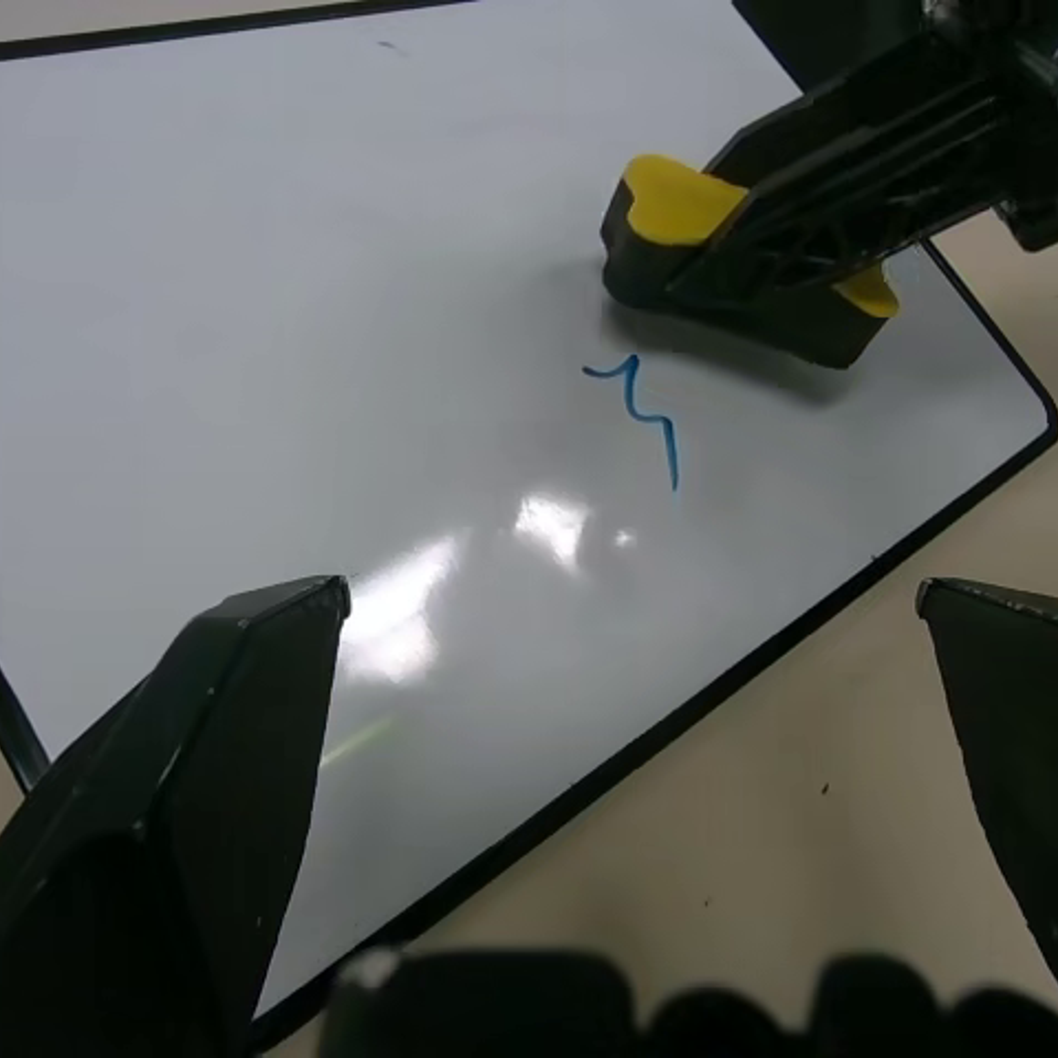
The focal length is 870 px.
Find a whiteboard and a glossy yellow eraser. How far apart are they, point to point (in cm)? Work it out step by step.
Whiteboard: pixel (258, 333), depth ≈ 18.0 cm
Glossy yellow eraser: pixel (682, 208), depth ≈ 19.0 cm
Difference across the image ≈ 9.4 cm
Depth difference = 19.0 - 18.0 = 1.0 cm
Straight-line distance = √(difference across the image² + depth difference²) = √(9.4² + 1.0²) = 9.5 cm
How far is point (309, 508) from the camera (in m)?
0.169
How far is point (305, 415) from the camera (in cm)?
17.6
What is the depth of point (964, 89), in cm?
16.2
